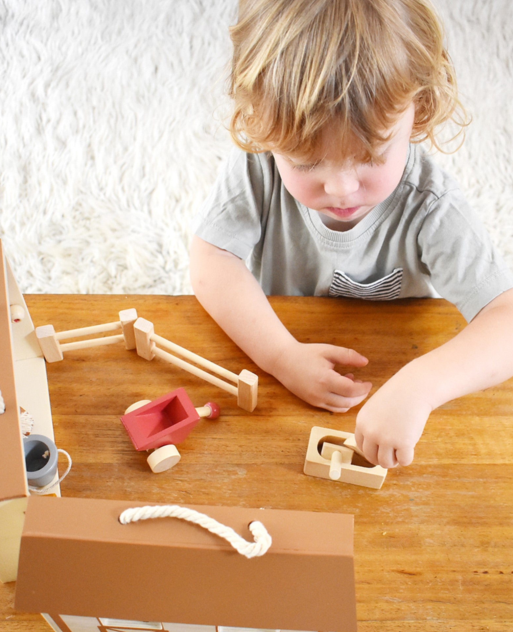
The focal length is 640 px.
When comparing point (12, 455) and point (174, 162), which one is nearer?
point (12, 455)

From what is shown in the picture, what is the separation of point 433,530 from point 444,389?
0.43 ft

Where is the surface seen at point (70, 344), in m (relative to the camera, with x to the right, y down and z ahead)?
(-0.19, 0.03, 0.67)

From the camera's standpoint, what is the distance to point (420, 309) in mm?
733

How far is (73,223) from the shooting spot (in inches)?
59.0

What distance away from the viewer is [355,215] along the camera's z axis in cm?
69

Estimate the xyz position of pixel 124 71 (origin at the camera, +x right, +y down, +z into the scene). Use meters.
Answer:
(-0.36, -0.66, 1.72)

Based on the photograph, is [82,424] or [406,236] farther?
[406,236]

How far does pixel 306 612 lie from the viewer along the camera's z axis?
0.43 m

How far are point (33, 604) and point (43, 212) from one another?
1.22m

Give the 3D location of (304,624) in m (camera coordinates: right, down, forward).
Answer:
(0.03, 0.21, 0.43)

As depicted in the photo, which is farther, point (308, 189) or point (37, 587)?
point (308, 189)

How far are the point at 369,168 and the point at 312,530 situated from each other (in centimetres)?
34

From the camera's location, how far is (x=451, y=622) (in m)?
0.53

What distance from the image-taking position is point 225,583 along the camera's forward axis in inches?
16.9

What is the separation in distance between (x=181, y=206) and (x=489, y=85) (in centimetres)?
93

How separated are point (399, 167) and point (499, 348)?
0.21 metres

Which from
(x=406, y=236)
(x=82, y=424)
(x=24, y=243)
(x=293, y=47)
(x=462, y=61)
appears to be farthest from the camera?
(x=462, y=61)

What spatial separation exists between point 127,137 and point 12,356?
49.1 inches

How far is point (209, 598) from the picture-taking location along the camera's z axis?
1.42 ft

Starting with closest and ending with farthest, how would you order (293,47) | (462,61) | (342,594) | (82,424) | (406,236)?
1. (342,594)
2. (293,47)
3. (82,424)
4. (406,236)
5. (462,61)

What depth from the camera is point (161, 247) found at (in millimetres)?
1462

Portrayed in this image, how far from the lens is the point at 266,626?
0.43 m
